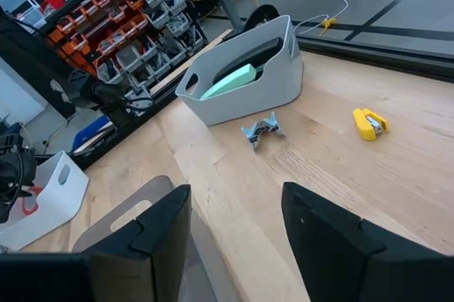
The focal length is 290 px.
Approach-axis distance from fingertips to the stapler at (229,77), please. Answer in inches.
15.3 in
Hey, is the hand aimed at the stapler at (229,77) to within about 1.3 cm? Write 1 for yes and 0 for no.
0
